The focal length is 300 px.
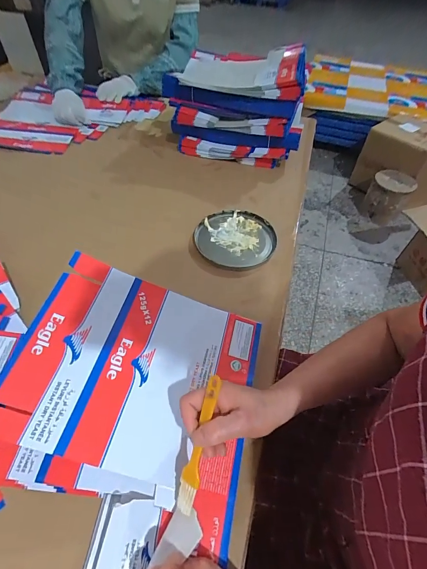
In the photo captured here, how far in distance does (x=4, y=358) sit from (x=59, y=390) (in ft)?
0.495

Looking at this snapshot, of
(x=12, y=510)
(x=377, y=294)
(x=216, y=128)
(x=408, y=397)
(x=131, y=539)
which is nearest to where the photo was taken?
(x=408, y=397)

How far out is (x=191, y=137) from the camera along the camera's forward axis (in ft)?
2.651

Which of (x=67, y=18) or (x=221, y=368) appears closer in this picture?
(x=221, y=368)

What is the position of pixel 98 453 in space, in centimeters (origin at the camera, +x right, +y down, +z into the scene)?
(-12.7, 18.6, 33.0)

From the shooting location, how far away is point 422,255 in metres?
1.476

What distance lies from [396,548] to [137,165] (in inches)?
33.68

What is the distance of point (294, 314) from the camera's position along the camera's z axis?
4.507 ft

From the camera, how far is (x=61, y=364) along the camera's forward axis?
1.179ft

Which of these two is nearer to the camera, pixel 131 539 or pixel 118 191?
pixel 131 539

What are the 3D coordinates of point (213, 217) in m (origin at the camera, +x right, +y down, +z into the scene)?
(0.001, -0.149, 0.665)

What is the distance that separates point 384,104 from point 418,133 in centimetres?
58.3

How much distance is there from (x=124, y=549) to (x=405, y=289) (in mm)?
1578

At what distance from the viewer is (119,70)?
100.7 cm

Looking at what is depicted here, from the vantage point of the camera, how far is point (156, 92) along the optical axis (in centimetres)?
96.1

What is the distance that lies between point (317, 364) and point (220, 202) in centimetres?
63.7

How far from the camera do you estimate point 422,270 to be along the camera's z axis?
1.466 m

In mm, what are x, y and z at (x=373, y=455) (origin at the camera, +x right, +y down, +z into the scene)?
(134, 143, 250)

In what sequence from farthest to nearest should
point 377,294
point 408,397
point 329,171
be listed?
point 329,171, point 377,294, point 408,397

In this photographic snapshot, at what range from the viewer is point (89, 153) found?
2.645 ft

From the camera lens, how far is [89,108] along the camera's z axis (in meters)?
0.870

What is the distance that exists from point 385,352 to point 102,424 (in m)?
0.344

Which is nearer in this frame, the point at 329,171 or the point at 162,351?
the point at 162,351
